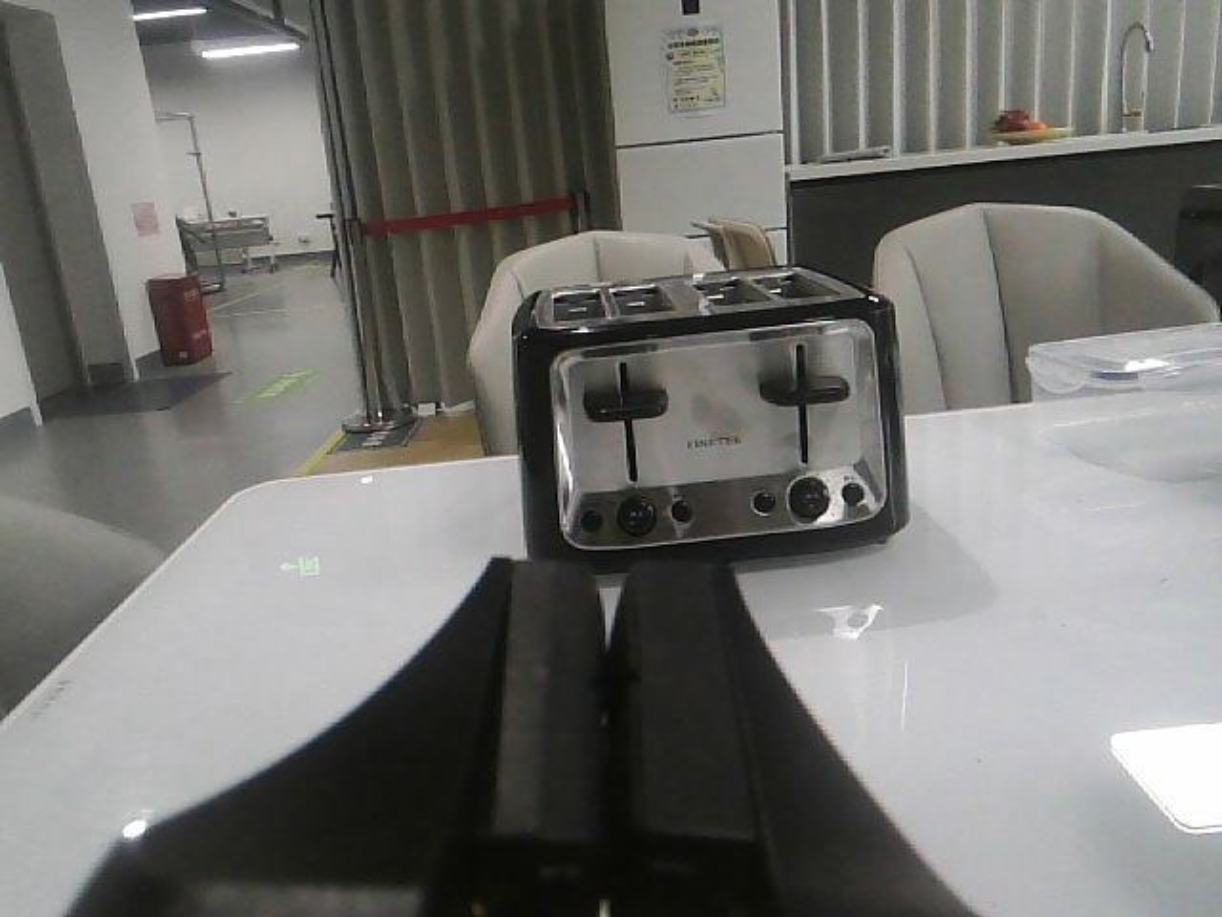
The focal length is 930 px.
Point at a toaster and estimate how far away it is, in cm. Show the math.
Position in the image: (711, 415)
Opposite edges: (520, 434), (898, 400)
Apparent size = sqrt((898 - 520)^2 + (434 - 400)^2) = 380 px
True size: about 24.3 cm
Distance from the camera = focal length * true size / apparent size = 930 * 24.3 / 380 = 59.5 cm
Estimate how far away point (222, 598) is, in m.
0.65
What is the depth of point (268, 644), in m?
0.58
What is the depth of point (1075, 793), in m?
0.39
